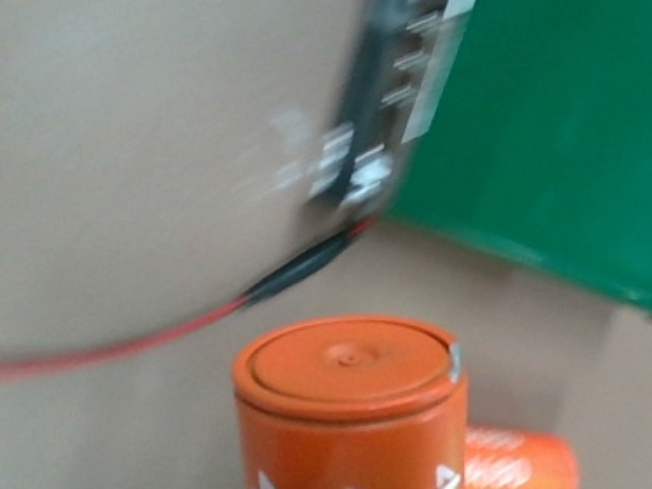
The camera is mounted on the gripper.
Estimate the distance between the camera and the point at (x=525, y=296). 35.0 centimeters.
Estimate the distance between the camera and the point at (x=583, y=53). 26.5 centimeters.
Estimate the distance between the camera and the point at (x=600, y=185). 27.4 centimeters.
